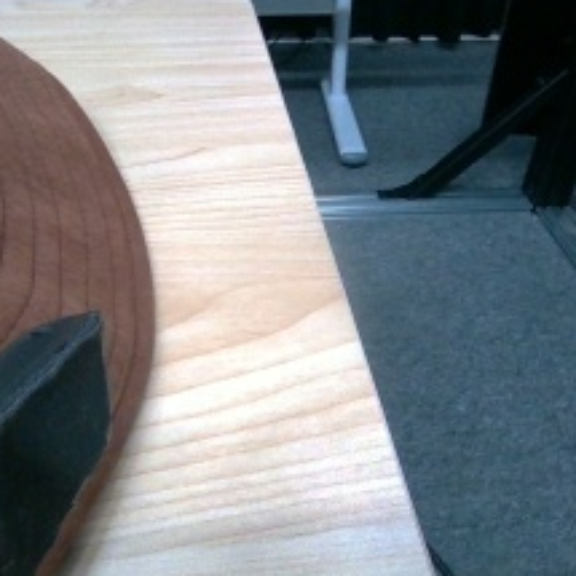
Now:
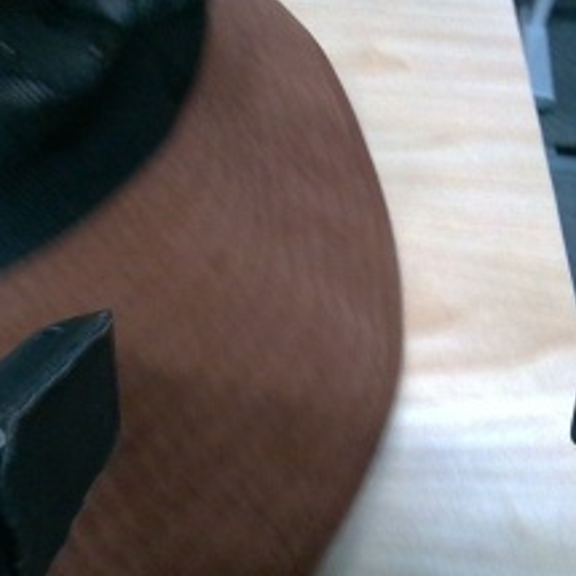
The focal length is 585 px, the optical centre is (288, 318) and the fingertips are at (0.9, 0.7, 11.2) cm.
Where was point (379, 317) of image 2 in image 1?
[125, 313]
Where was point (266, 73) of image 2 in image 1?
out of view
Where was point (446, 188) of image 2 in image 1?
[206, 192]
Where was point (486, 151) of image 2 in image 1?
[245, 154]
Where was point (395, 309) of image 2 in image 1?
[145, 304]
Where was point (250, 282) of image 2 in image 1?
out of view
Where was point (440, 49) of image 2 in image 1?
[192, 79]
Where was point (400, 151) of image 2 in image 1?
[155, 165]
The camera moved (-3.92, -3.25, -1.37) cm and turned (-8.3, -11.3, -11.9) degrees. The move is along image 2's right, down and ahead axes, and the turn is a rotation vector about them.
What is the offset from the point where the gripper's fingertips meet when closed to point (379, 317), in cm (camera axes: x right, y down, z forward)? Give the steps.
Match in image 1: (125, 313)
Lens distortion: small
Corrected for the turn = (125, 313) rotated by (8.3, 11.3, 11.9) degrees = (255, 208)
Parallax in x = 255 - 379 = -124 px
Pixels from centre = 255 - 288 = -33 px
Depth = (focal length * move right - pixels from centre * move ahead) / parallax = (585 * (-3.92) - (-33) * (-1.37)) / (-124) = (-2293.2 - 45.21) / (-124) = -2338.41 / (-124) = 18.9 cm
Right of the camera = (x - centre x) * depth / focal length = (379 - 288) * 18.9 / 585 = 2.9 cm
Down from the camera = (y - centre y) * depth / focal length = (317 - 318) * 18.9 / 585 = 0.0 cm
Offset = (right, down, depth) - fingertips = (2.9, 0.0, 18.9) - (0.9, 0.7, 11.2) = (2.0, -0.7, 7.7) cm
Between the fingers? no
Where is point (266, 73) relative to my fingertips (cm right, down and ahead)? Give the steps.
Match in image 1: out of view, so can't triangulate
Depth ~ 23.5 cm
Right of the camera = (x - centre x) * depth / focal length = (266 - 288) * 23.5 / 585 = -0.9 cm
Down from the camera = (y - centre y) * depth / focal length = (73 - 318) * 23.5 / 585 = -9.8 cm
Offset = (right, down, depth) - fingertips = (-0.9, -9.8, 23.5) - (0.9, 0.7, 11.2) = (-1.8, -10.5, 12.3) cm
Between the fingers? no
